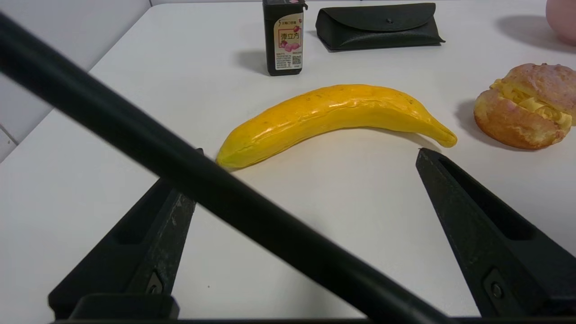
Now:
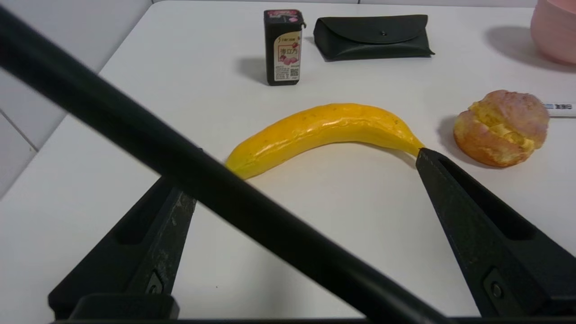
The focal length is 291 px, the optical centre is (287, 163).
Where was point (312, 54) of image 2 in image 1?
[314, 45]
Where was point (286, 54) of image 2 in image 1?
[287, 39]
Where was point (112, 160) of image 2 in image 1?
[97, 152]
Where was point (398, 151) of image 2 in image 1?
[413, 135]
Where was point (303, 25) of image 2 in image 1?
[304, 7]
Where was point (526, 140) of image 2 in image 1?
[563, 115]
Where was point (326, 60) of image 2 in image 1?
[329, 51]
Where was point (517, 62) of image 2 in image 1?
[535, 47]
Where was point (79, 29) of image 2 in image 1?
[71, 23]
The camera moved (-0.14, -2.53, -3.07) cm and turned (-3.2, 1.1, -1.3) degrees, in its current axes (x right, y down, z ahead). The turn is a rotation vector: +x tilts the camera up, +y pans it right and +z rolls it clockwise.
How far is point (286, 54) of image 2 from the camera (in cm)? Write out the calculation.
Same point in image 1: (287, 39)
Lens distortion: small
Without the rotation = (287, 39) rotated by (3.2, -1.1, 1.3) degrees = (284, 19)
Disparity in y = 19 − 54 = -35 px
Pixels from centre = 19 − 163 = -144 px
Depth = (focal length × move down − pixels from centre × move ahead) / disparity = (291 × (-2.53) − (-144) × (-3.07)) / (-35) = (-736.23 − 442.08) / (-35) = -1178.31 / (-35) = 33.7 cm
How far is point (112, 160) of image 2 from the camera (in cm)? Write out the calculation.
Same point in image 1: (97, 152)
Lens distortion: small
Without the rotation = (97, 152) rotated by (3.2, -1.1, 1.3) degrees = (89, 131)
Disparity in y = 131 − 160 = -29 px
Pixels from centre = 131 − 163 = -32 px
Depth = (focal length × move down − pixels from centre × move ahead) / disparity = (291 × (-2.53) − (-32) × (-3.07)) / (-29) = (-736.23 − 98.24) / (-29) = -834.47 / (-29) = 28.8 cm
